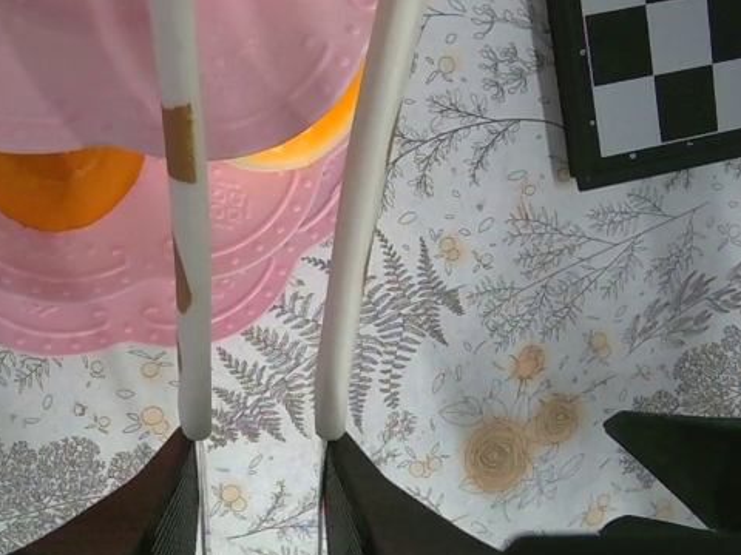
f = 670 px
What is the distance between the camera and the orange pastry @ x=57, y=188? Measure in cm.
21.3 cm

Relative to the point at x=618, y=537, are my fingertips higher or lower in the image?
higher

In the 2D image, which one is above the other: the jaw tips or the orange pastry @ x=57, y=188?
the orange pastry @ x=57, y=188

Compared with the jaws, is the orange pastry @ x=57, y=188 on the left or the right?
left

